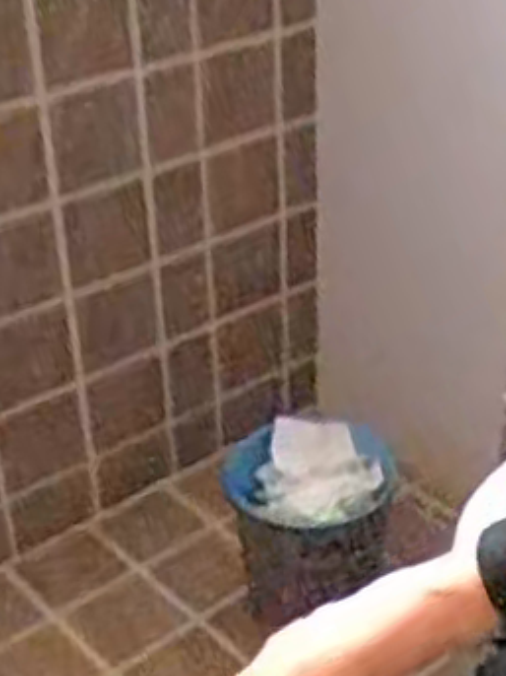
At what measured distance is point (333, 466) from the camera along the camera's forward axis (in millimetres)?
1560

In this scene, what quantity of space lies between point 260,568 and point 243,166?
23.05 inches

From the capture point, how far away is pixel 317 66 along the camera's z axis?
1672mm

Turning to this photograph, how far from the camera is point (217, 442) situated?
2.050 meters

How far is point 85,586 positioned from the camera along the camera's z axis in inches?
66.03

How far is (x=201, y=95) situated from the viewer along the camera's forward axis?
1.687 m

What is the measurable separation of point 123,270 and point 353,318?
33.9 centimetres

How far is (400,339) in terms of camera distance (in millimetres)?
1841

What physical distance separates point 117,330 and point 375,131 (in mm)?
465

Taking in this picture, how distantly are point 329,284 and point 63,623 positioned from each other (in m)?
0.595

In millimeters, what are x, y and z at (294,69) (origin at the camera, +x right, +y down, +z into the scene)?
(60, -380, 1745)

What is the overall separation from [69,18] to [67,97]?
0.366 feet

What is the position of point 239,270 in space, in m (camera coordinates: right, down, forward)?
(-0.019, -0.101, 1.862)

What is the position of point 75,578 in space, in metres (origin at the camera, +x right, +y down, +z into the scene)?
(-0.238, 0.327, 1.677)

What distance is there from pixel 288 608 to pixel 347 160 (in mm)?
635

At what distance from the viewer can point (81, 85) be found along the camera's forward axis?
1589 mm

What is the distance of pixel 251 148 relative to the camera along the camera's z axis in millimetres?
1769

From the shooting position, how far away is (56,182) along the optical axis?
65.87 inches
